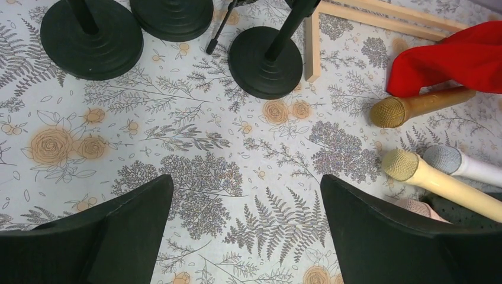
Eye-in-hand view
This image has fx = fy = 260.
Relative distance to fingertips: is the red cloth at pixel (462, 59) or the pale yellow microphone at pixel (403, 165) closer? Relative to the fingertips, the closer of the red cloth and the pale yellow microphone at pixel (403, 165) is the pale yellow microphone.
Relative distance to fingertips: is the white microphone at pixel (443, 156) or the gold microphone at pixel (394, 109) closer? Relative to the fingertips, the closer of the white microphone at pixel (443, 156) and the gold microphone at pixel (394, 109) is the gold microphone.
